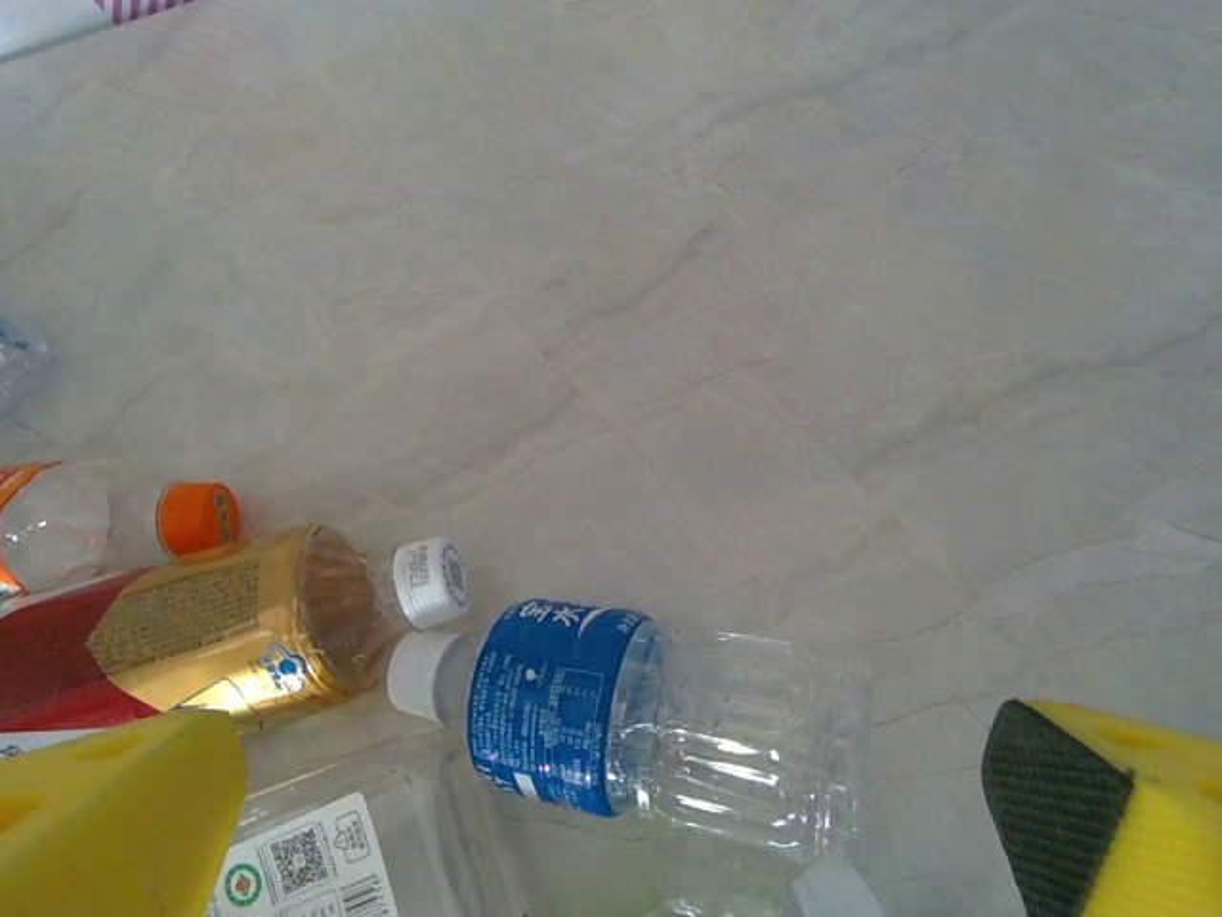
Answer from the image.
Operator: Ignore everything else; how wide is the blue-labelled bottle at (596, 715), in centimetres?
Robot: 6.1 cm
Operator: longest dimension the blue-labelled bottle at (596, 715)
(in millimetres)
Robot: 156 mm
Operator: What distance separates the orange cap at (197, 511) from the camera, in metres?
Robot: 0.301 m
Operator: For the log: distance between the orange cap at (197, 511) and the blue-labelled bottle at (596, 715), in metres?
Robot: 0.190 m
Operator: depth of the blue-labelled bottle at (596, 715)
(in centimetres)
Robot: 21.7 cm
